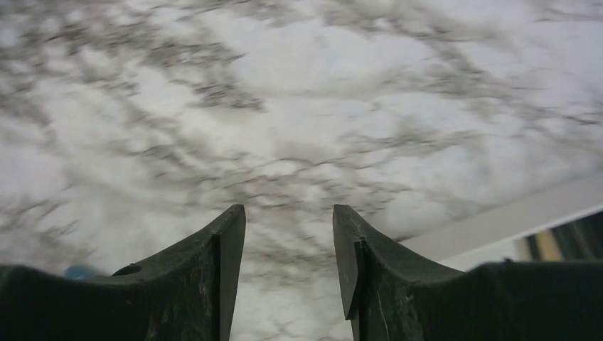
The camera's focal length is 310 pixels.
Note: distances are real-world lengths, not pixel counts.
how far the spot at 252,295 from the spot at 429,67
approx. 26.8 cm
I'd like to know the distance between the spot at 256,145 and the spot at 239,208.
approx. 15.1 cm
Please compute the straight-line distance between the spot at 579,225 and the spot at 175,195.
approx. 36.0 cm
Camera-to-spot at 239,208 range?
approx. 14.1 cm
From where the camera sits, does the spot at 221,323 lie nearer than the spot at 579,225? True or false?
true
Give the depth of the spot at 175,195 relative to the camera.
approx. 28.6 cm
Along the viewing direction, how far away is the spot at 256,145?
approx. 28.6 cm
